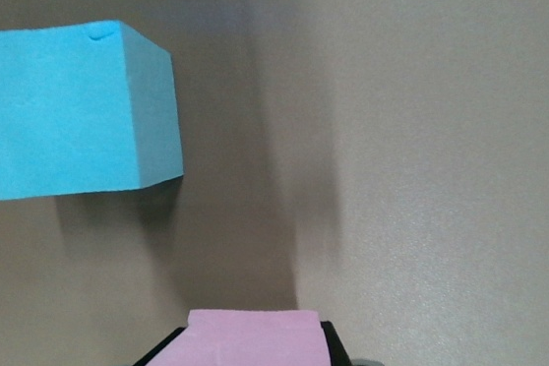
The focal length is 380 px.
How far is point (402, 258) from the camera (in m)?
0.195
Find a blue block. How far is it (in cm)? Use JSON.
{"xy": [76, 111], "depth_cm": 13.8}
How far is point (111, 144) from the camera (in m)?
0.139
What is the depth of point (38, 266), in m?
0.214
